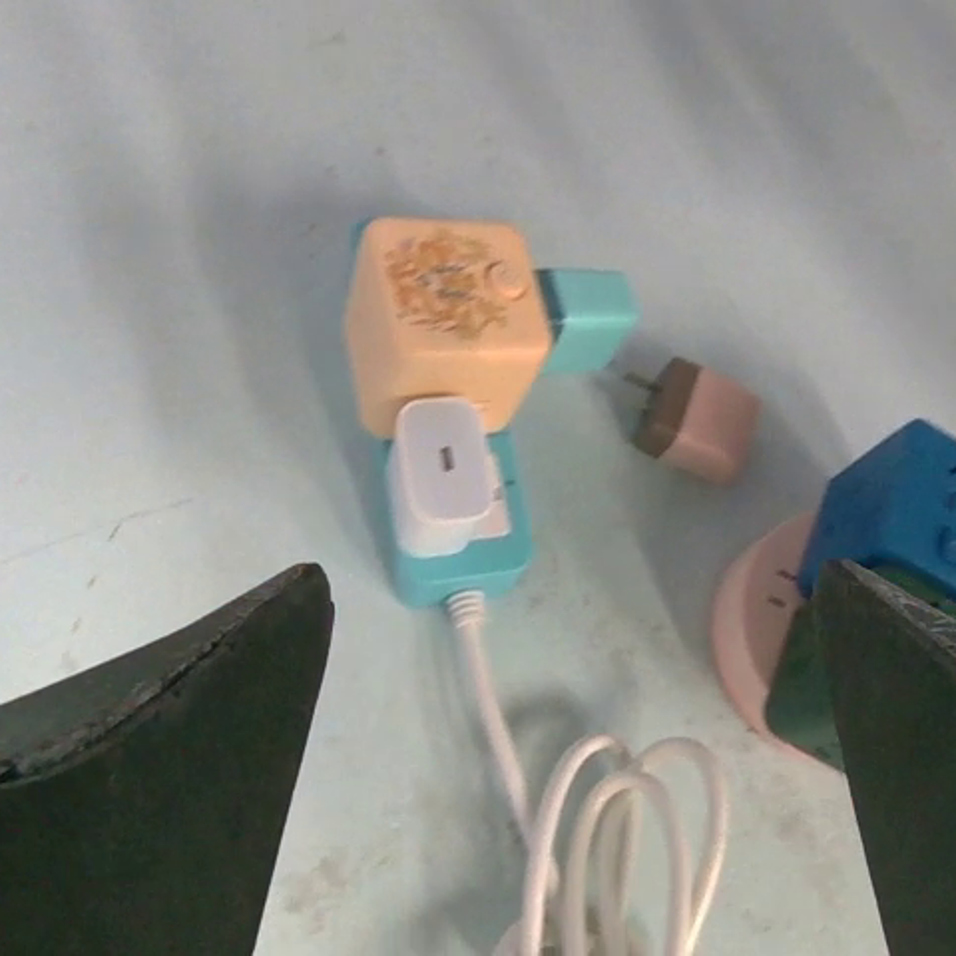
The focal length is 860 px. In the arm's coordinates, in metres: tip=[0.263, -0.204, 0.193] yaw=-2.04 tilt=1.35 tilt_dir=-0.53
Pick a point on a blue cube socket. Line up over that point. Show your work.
Blue cube socket: pixel (929, 512)
Going straight down, the gripper lands at: (433, 745)
Offset right in the image ≈ 0.158 m
Offset up in the image ≈ 0.073 m
Image right, in the arm's axes = (cos(yaw), sin(yaw)) = (cos(-2.04), sin(-2.04)) = (-0.452, -0.892)
Image up, in the arm's axes = (-sin(yaw), cos(yaw)) = (0.892, -0.452)
Move = offset right * image right + offset up * image up = 0.158 * (-0.452, -0.892) + 0.073 * (0.892, -0.452) = (-0.006, -0.174) m
New position = tip + move = (0.263, -0.204) + (-0.006, -0.174) = (0.257, -0.378) m
Length of the move = sqrt((-0.006)^2 + (-0.174)^2) = 0.174 m
Already lined up (within 0.02 m)? 0.174 >= 0.02, so no
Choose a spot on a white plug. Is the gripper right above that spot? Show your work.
White plug: pixel (441, 486)
Going straight down, the gripper lands at: (433, 745)
Offset right in the image ≈ -0.012 m
Offset up in the image ≈ 0.067 m
Image right, in the arm's axes = (cos(yaw), sin(yaw)) = (cos(-2.04), sin(-2.04)) = (-0.452, -0.892)
Image up, in the arm's axes = (-sin(yaw), cos(yaw)) = (0.892, -0.452)
Move = offset right * image right + offset up * image up = -0.012 * (-0.452, -0.892) + 0.067 * (0.892, -0.452) = (0.065, -0.020) m
New position = tip + move = (0.263, -0.204) + (0.065, -0.020) = (0.328, -0.224) m
Length of the move = sqrt(0.065^2 + (-0.020)^2) = 0.068 m
Lined up (within 0.02 m)? 0.068 >= 0.02, so no
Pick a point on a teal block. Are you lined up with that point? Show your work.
Teal block: pixel (588, 299)
Going straight down, the gripper lands at: (433, 745)
Offset right in the image ≈ 0.037 m
Offset up in the image ≈ 0.151 m
Image right, in the arm's axes = (cos(yaw), sin(yaw)) = (cos(-2.04), sin(-2.04)) = (-0.452, -0.892)
Image up, in the arm's axes = (-sin(yaw), cos(yaw)) = (0.892, -0.452)
Move = offset right * image right + offset up * image up = 0.037 * (-0.452, -0.892) + 0.151 * (0.892, -0.452) = (0.118, -0.101) m
New position = tip + move = (0.263, -0.204) + (0.118, -0.101) = (0.381, -0.305) m
Length of the move = sqrt(0.118^2 + (-0.101)^2) = 0.155 m
Lined up (within 0.02 m)? 0.155 >= 0.02, so no
